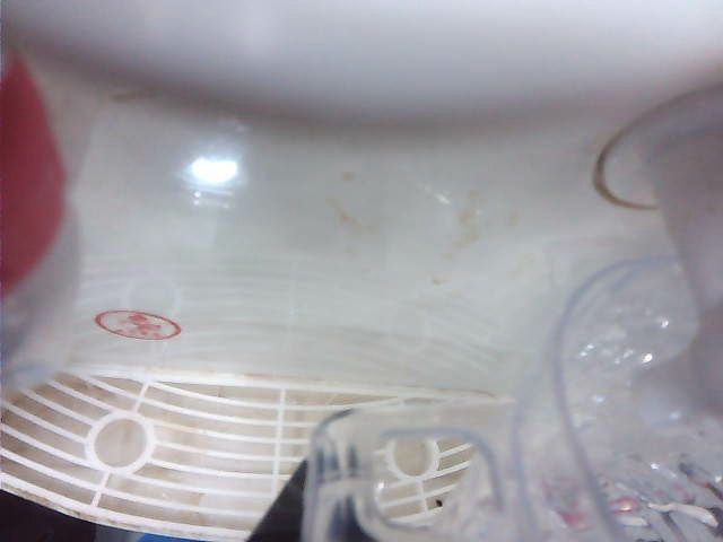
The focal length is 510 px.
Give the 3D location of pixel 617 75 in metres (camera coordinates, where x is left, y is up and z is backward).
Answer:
(-0.037, 0.030, -0.078)

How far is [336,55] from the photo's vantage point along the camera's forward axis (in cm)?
7.6

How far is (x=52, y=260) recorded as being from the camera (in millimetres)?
132

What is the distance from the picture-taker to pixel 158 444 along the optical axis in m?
0.202

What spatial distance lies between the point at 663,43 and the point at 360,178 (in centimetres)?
5.3

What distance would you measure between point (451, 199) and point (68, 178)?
7.7 centimetres

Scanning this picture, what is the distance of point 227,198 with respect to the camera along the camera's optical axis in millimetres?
107

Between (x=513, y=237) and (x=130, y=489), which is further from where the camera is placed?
(x=130, y=489)

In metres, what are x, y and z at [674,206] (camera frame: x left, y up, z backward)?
(-0.057, 0.012, -0.097)

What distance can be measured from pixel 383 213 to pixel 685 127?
0.186 feet

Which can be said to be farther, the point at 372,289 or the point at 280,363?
the point at 280,363

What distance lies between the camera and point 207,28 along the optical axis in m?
0.073

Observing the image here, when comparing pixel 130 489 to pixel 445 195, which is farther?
pixel 130 489

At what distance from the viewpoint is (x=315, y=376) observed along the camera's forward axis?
22.3cm

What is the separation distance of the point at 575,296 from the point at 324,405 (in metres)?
0.123

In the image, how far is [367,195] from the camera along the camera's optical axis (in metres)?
0.105

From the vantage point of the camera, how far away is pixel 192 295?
0.150 m

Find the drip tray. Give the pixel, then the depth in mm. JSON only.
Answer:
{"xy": [170, 440], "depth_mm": 204}
